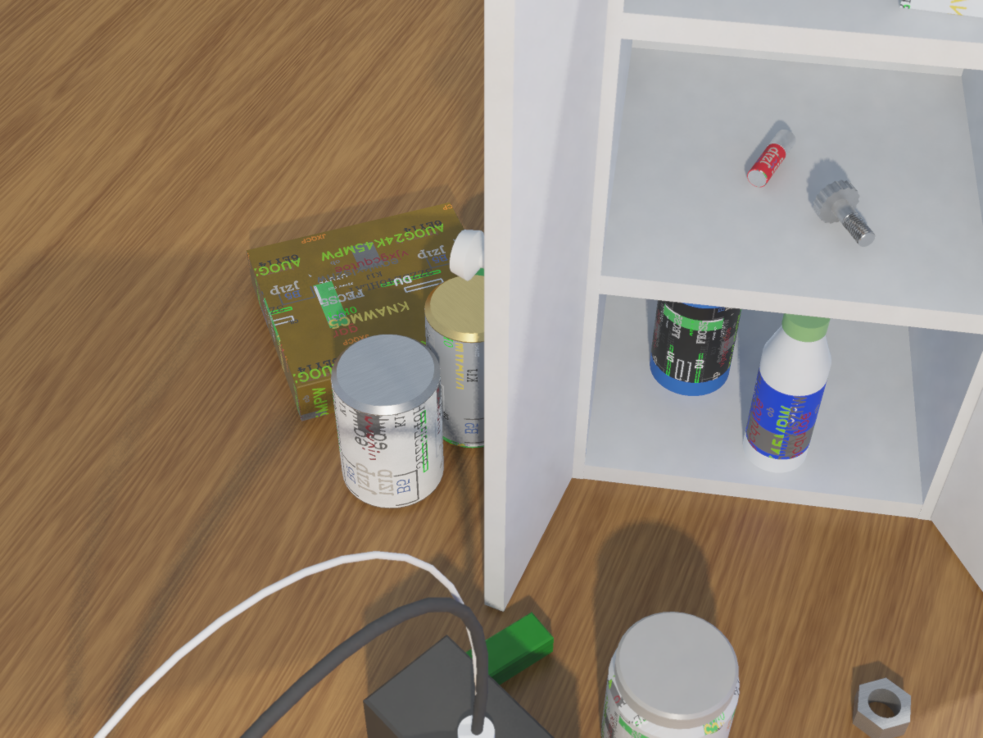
The battery at 771,158 — depth in cm? Number only. 90.8
The bottle at 788,394 — depth in cm? Number only. 92.4
The jar at 671,681 — depth in cm? Number only. 78.1
The block at 517,648 — depth in cm? Number only. 88.2
